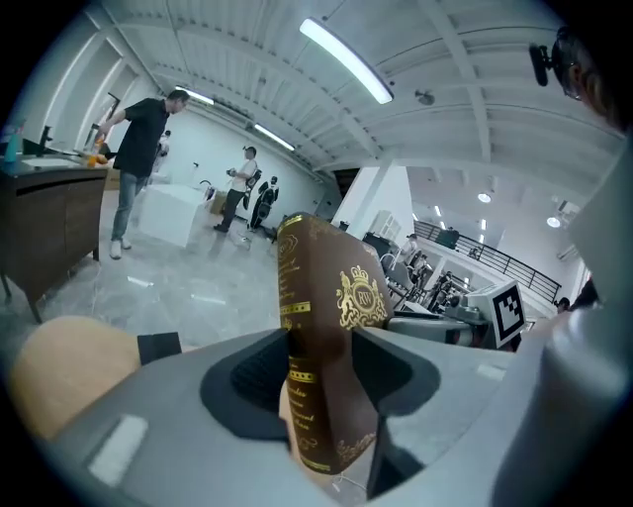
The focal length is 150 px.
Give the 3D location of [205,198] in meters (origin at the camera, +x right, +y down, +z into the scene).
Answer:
(-1.684, -0.857, 1.803)

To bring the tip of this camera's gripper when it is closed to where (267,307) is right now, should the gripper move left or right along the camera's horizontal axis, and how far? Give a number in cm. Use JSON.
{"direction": "left", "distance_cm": 54.3}

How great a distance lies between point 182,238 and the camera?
4.775ft

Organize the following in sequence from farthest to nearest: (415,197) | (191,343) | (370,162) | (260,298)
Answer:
(415,197)
(370,162)
(260,298)
(191,343)

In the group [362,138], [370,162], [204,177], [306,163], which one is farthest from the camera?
[306,163]

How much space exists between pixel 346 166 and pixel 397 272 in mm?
2832

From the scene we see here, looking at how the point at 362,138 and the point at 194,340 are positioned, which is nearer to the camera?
the point at 194,340

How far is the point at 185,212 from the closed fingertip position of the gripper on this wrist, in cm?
211.0

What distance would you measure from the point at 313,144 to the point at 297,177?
1.423 metres

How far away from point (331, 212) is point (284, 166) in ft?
7.475

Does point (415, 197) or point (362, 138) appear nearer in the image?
point (362, 138)

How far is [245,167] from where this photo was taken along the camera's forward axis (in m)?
2.397

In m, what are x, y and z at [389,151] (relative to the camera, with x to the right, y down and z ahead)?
(1.279, -1.916, 2.214)

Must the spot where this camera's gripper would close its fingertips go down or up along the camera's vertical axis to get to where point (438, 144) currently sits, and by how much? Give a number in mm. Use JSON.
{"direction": "up", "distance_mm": 1644}

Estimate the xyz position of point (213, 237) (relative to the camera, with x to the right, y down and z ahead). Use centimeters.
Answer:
(-184.0, -33.3, 225.5)

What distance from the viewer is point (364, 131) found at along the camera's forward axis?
6.831ft

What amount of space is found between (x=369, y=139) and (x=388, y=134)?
0.391 meters

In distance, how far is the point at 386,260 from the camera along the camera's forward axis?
2.256m

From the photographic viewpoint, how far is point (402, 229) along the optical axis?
437.0 cm

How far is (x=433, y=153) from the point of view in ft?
5.059

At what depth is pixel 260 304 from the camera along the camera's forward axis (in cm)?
144.4

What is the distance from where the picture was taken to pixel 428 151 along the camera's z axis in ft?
5.269

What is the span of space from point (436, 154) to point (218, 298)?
3159mm

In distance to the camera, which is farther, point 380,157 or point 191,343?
point 380,157

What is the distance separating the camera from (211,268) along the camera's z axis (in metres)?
1.487

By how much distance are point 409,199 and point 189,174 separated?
672.9 centimetres

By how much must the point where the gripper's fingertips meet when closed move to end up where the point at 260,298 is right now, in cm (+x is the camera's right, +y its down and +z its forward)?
(-64.6, 41.2, 142.3)
